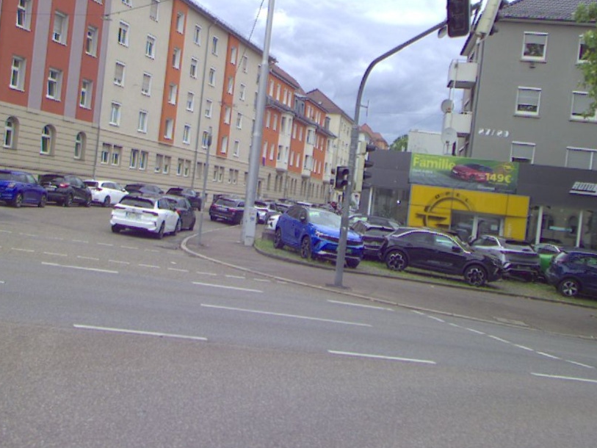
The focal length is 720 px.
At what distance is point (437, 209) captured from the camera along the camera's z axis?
35685mm

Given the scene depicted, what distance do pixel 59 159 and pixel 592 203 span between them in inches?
1169

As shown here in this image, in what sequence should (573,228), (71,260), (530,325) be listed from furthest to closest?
(573,228) → (530,325) → (71,260)

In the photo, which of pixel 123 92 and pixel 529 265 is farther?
pixel 123 92

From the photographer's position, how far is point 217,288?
1465cm

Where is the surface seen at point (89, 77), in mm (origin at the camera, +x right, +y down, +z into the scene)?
(-13531, -9083, 45439)

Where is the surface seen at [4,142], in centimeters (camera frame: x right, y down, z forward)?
(-1634, -432, 3871)

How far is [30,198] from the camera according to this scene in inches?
1176

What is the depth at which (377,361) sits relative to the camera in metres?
8.83

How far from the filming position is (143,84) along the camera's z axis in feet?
172

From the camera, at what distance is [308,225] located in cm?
2316

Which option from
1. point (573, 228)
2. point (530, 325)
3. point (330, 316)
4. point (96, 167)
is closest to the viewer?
point (330, 316)

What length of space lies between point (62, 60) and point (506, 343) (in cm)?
3606

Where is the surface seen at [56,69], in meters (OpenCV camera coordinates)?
(-14.62, -8.98, 42.33)

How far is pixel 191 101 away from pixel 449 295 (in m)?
43.6

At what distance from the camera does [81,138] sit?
46.1m

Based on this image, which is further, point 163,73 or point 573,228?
point 163,73

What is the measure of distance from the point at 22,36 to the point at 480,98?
83.1ft

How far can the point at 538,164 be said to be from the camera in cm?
3945

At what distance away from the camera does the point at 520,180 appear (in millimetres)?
35582

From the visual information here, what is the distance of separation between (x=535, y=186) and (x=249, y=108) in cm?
4247

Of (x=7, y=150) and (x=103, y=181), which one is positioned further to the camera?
(x=103, y=181)

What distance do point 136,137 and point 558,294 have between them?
3440cm
